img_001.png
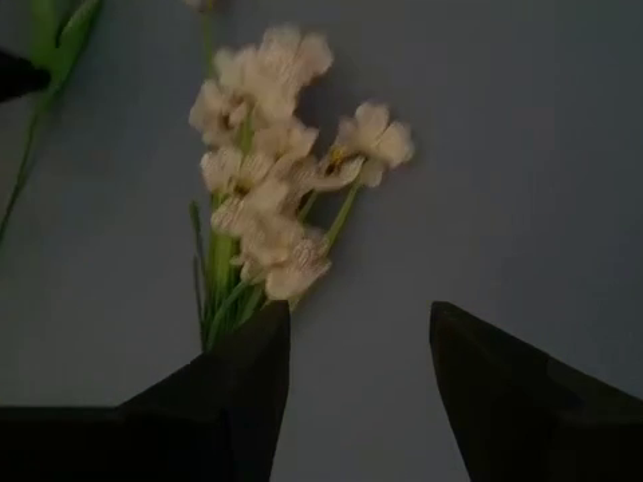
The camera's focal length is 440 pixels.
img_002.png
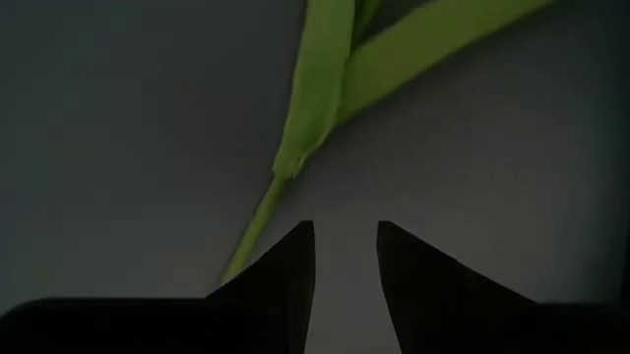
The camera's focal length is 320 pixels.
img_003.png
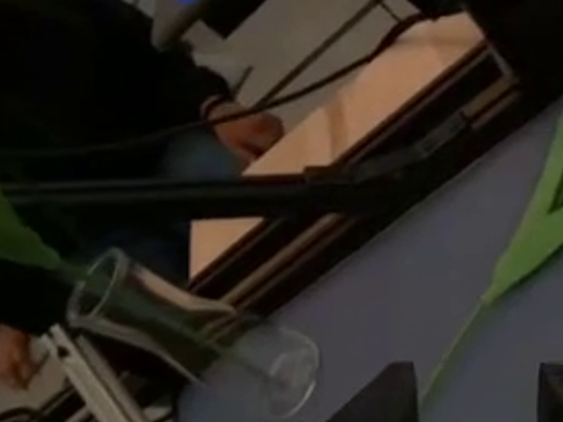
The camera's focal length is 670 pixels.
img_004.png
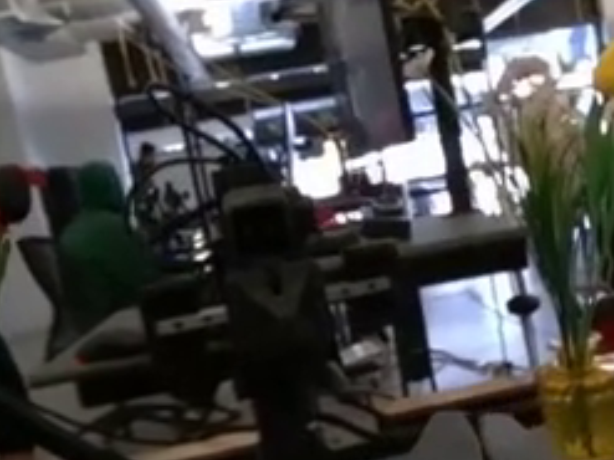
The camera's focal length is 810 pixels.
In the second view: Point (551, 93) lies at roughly 12.0 centimeters from the camera.
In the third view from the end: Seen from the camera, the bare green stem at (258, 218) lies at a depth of 12.8 centimeters.
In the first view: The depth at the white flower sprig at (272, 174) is 17.4 centimeters.
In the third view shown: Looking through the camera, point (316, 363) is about 42.5 centimeters away.
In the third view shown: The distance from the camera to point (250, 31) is 81.2 centimeters.
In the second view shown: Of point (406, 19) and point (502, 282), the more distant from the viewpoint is point (502, 282).
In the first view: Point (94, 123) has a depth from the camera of 30.2 centimeters.
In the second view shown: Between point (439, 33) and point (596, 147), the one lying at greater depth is point (596, 147).
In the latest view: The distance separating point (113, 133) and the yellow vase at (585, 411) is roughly 504.6 centimeters.
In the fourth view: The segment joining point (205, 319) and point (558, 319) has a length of 28.8 centimeters.
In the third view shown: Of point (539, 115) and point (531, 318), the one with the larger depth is point (539, 115).
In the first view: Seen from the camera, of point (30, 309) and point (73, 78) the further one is point (30, 309).
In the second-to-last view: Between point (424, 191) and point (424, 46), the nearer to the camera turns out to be point (424, 191).
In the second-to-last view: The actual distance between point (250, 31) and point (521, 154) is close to 49.2 centimeters.
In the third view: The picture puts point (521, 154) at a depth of 38.3 centimeters.
